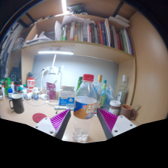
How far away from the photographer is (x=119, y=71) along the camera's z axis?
64.2cm

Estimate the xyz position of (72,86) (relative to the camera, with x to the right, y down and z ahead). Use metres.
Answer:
(-0.099, 0.024, 0.532)

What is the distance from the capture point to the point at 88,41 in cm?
40.0

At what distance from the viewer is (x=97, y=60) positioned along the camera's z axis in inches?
29.95

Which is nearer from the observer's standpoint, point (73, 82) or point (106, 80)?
point (106, 80)

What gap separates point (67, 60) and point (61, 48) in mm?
295

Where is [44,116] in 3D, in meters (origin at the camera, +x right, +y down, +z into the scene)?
(-0.219, 0.182, 0.276)

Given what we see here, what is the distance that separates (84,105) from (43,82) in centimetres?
74.0

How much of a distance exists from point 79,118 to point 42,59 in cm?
85.7

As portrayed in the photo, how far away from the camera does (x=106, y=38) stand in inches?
14.88

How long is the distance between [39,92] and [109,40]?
754mm

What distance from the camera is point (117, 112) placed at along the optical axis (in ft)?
1.295

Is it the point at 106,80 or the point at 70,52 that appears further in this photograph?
the point at 106,80

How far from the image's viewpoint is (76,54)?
58.7cm

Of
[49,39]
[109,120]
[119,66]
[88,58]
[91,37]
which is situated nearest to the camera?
[109,120]

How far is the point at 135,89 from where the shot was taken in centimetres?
39.8

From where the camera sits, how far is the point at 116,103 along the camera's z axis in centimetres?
39.7

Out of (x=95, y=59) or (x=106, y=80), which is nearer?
(x=106, y=80)

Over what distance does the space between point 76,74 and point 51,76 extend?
0.304 metres

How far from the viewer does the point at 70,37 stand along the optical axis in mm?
375

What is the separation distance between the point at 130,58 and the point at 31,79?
0.960 metres

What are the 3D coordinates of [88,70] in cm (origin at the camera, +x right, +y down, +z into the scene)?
(5.3, -16.0, 76.3)

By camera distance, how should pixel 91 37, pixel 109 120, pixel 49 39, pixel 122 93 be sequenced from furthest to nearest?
pixel 122 93 → pixel 91 37 → pixel 49 39 → pixel 109 120
